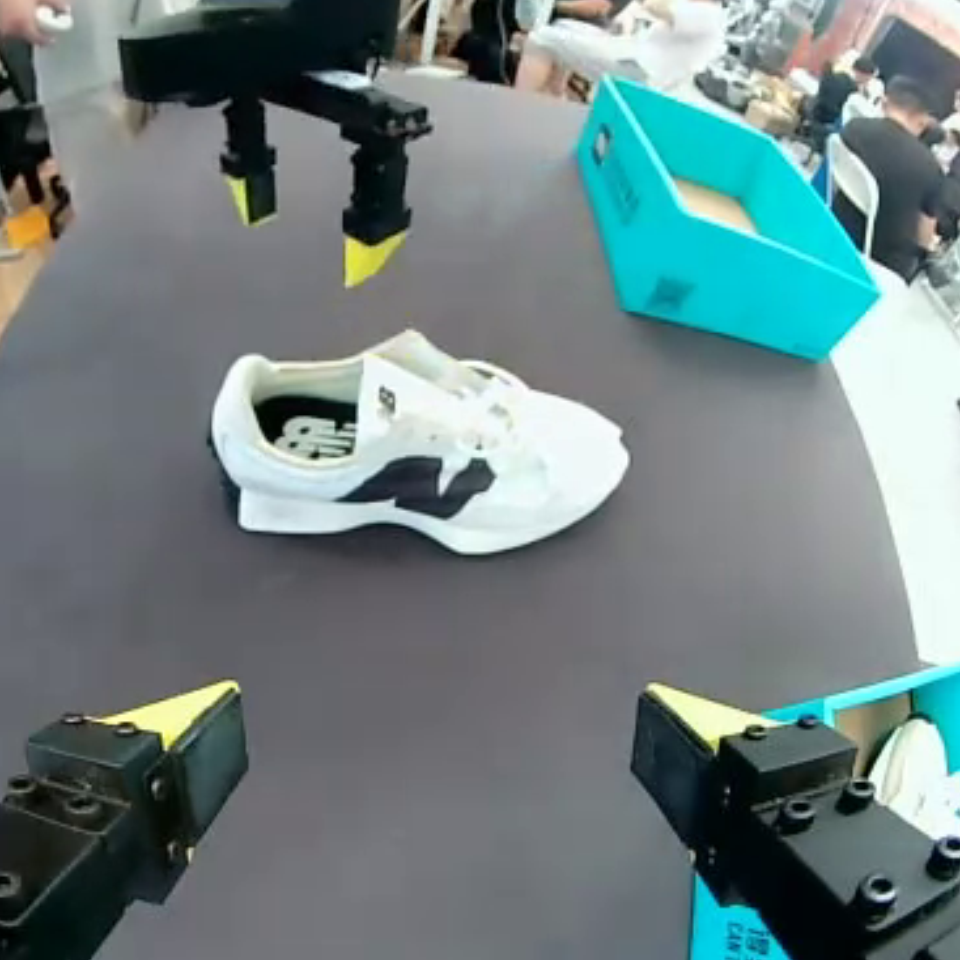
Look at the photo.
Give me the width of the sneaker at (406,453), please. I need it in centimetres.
roughly 12.2 cm
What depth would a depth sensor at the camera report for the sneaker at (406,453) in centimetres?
roughly 31.9 cm
